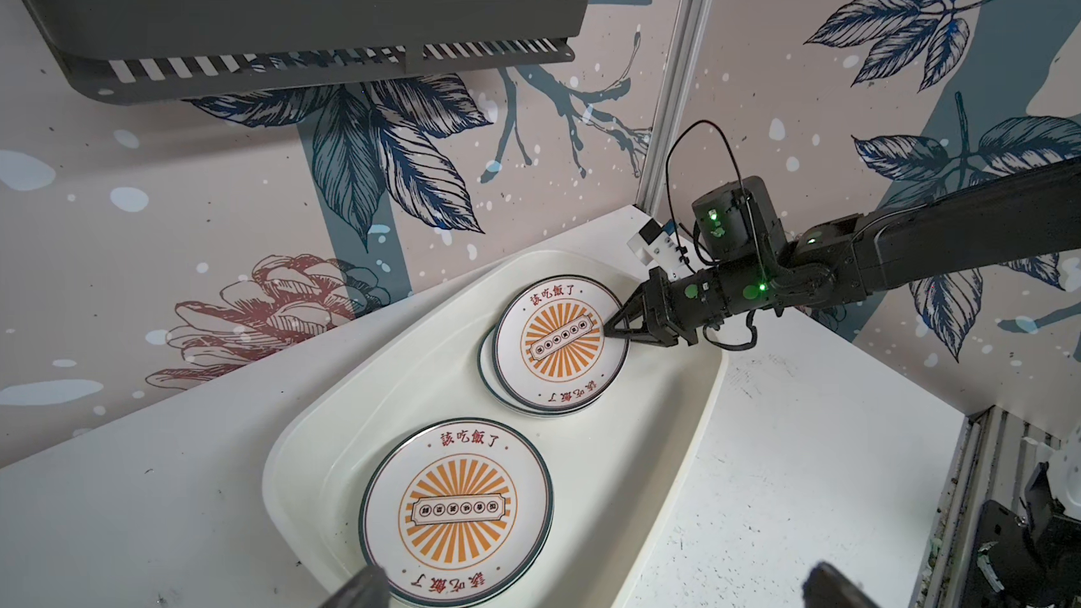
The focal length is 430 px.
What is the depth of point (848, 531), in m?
0.504
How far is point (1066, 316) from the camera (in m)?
0.592
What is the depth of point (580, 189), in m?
0.840
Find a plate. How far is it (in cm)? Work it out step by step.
Position in the image: (459, 499)
Endpoints: (402, 442), (513, 582)
Apparent size = sqrt((513 - 402)^2 + (582 - 442)^2) = 179 px
Actual size: about 17.8 cm
Distance = focal length * actual size / apparent size = 430 * 17.8 / 179 = 42.8 cm
